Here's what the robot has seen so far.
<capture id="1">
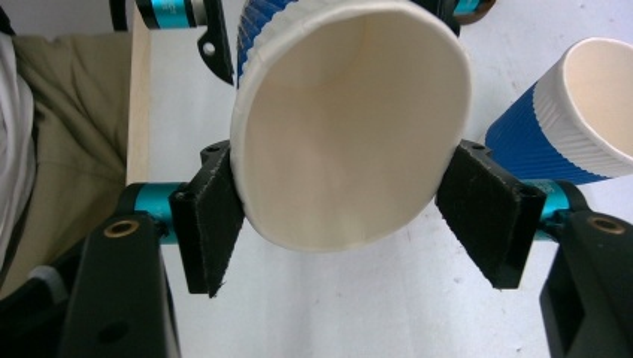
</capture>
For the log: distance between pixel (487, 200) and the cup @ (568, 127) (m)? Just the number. 0.121
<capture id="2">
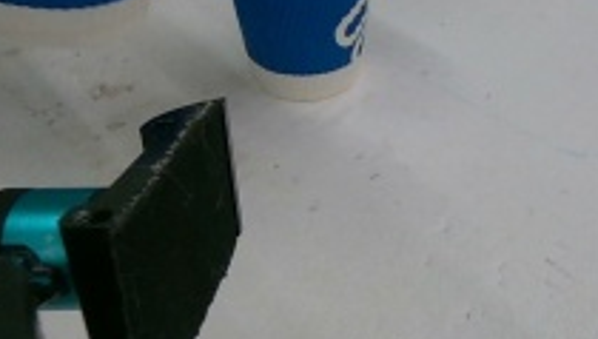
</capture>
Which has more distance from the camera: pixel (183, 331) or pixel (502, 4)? pixel (502, 4)
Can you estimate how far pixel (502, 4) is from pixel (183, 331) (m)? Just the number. 0.360
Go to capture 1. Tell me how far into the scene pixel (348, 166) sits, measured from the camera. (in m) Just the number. 0.134
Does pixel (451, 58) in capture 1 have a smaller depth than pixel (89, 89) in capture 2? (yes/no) Yes
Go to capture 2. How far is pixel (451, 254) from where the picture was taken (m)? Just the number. 0.238
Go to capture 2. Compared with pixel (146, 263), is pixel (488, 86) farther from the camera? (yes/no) Yes
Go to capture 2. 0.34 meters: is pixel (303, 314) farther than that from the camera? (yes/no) No
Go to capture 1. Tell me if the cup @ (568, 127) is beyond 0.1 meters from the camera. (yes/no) Yes
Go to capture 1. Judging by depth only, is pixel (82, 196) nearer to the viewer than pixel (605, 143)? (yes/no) No
